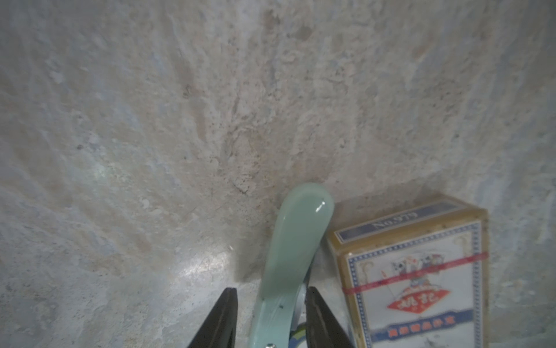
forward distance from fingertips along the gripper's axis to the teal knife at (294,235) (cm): 0.7
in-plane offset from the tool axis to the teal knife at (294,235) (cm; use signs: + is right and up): 1.0, 2.9
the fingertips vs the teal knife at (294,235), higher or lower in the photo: lower
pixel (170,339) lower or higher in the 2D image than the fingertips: lower
